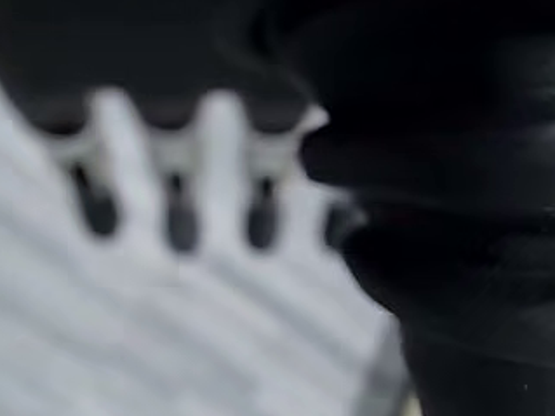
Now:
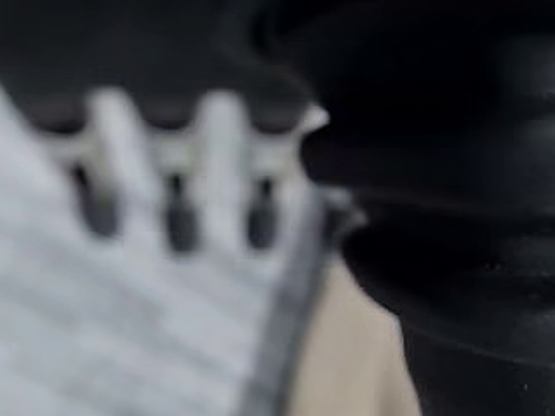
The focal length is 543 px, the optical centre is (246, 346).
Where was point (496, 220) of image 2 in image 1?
on the gripper
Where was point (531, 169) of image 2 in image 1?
on the gripper
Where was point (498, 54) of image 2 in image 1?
on the gripper
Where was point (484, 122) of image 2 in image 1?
on the gripper
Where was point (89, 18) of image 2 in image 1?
on the gripper
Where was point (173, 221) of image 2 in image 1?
on the gripper
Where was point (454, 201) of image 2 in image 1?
on the gripper
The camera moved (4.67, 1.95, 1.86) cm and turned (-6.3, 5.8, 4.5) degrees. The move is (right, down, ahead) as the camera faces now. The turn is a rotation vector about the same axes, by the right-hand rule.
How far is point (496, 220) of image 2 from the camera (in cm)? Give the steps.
In image 1: it moves with the camera, so can't triangulate
Depth ≈ 6.3 cm
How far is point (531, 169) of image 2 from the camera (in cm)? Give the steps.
In image 1: it moves with the camera, so can't triangulate
Depth ≈ 5.6 cm
